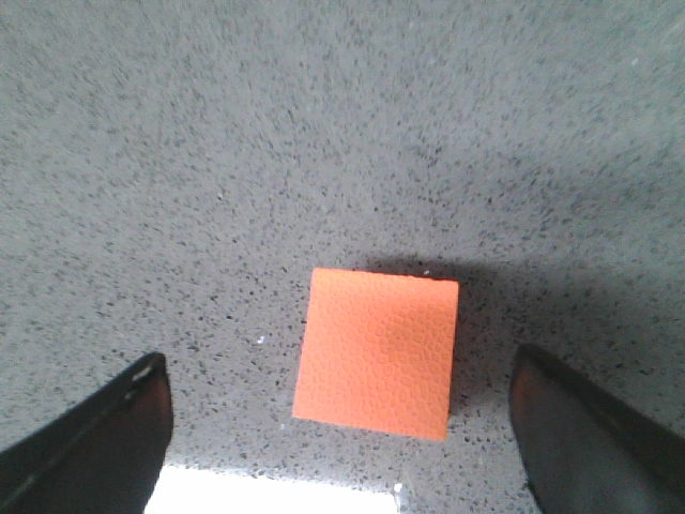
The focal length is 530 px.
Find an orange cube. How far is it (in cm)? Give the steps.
Pixel: (377, 350)
Edge pixels: (368, 430), (386, 273)
Size in the image = sqrt((386 - 368)**2 + (430 - 273)**2) = 158 px
Physical size ~ 6.1 cm
Distance = focal length * physical size / size in the image = 530 * 6.1 / 158 = 20.5 cm
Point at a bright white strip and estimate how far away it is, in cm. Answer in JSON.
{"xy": [272, 495], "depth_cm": 26.0}
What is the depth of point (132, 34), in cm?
34.1
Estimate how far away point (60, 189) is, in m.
0.32
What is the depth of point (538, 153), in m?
0.28
